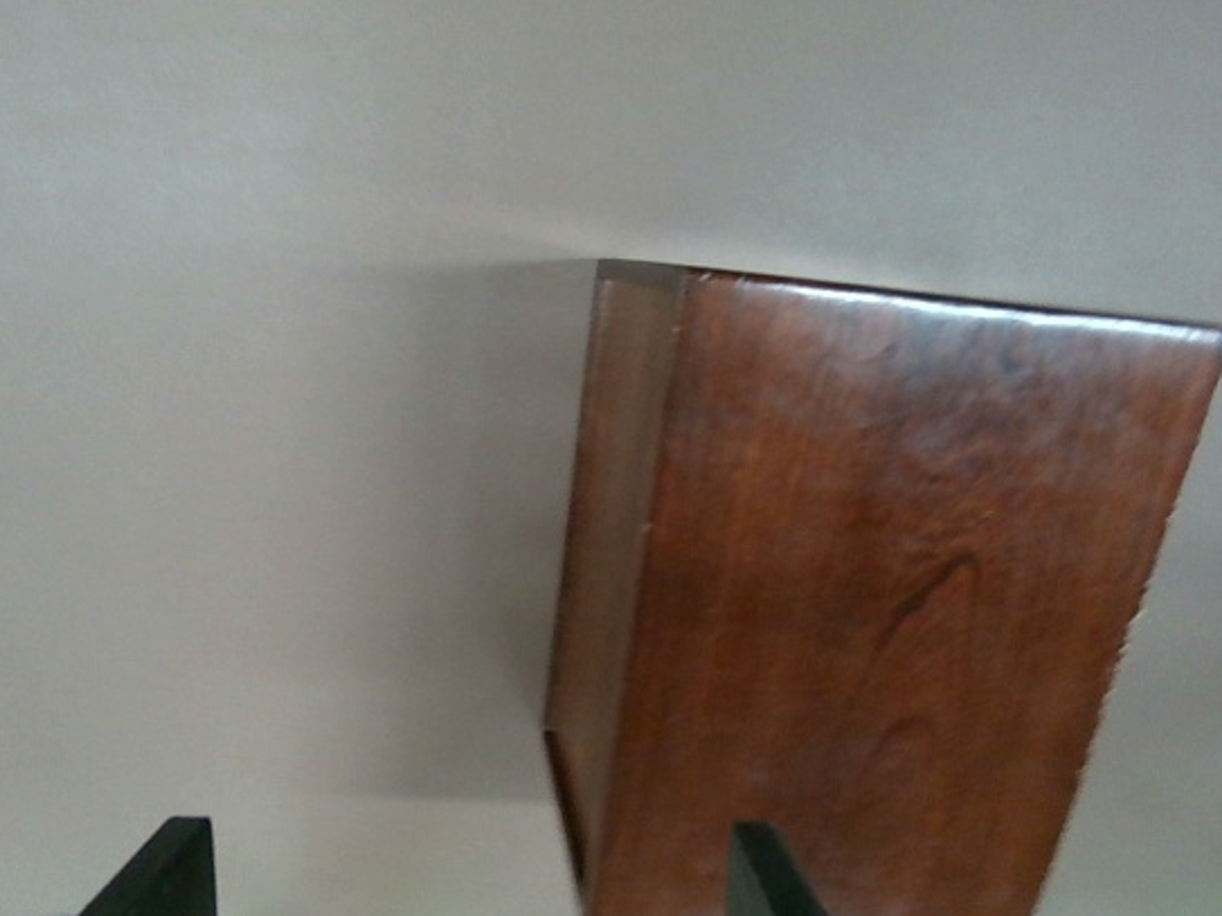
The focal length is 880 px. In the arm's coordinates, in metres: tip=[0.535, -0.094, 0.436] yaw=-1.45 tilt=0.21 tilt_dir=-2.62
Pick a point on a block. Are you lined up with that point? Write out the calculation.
Block: pixel (869, 514)
Where the gripper would land: (452, 445)
Error right in the picture ≈ 0.190 m
Error up in the picture ≈ 0.000 m
Picture right, in the arm's axes = (cos(yaw), sin(yaw)) = (cos(-1.45), sin(-1.45)) = (0.121, -0.993)
Picture up, in the arm's axes = (-sin(yaw), cos(yaw)) = (0.993, 0.121)
Move = error right · picture right + error up · picture up = 0.190 · (0.121, -0.993) + 0.000 · (0.993, 0.121) = (0.023, -0.189) m
Target = tip + move = (0.535, -0.094) + (0.023, -0.189) = (0.558, -0.283) m
Length of the move = √(0.023² + (-0.189)²) = 0.190 m
Lined up (within 0.02 m)? 0.190 ≥ 0.02, so no
